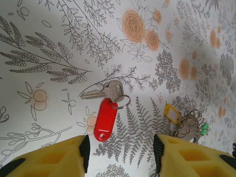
deeper of the yellow tag at <172, 112> and point <53, 24>: the yellow tag at <172, 112>
sensor-to-red tag at <105, 119> distance: 0.160 m
Euclidean point <12, 154>–the yellow tag at <172, 112>: 0.228 m
